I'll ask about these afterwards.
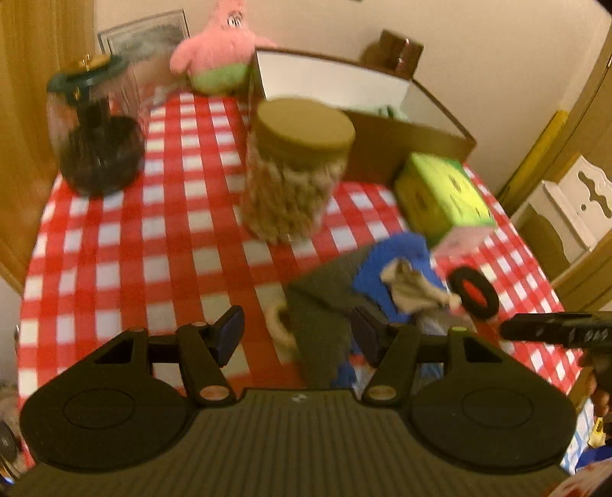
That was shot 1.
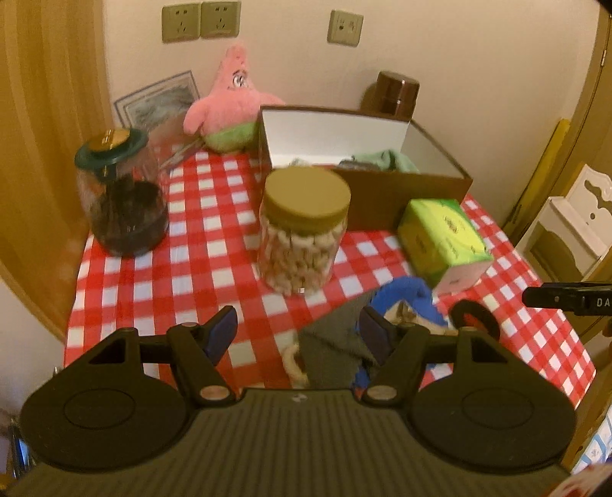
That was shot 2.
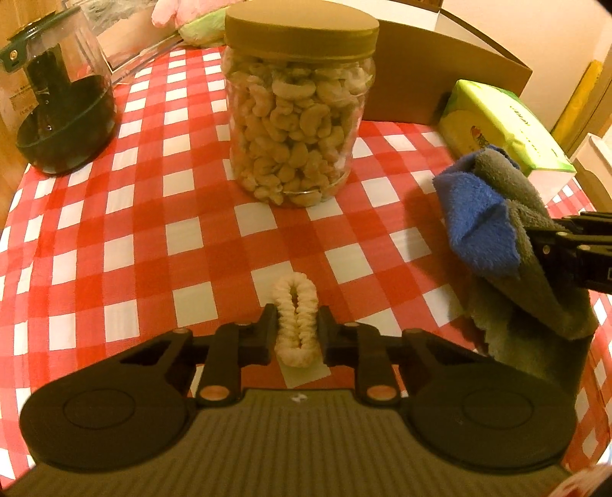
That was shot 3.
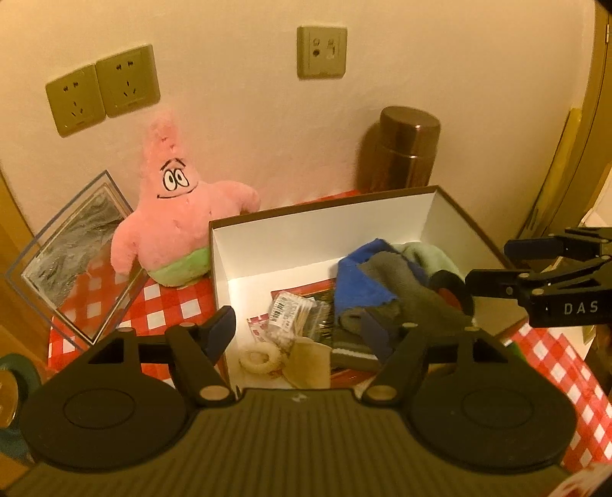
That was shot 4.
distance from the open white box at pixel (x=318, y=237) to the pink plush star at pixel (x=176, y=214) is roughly 197 millimeters
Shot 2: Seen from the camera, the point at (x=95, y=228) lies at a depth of 309 millimeters.
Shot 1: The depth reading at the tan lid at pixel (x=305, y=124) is 236 millimeters.
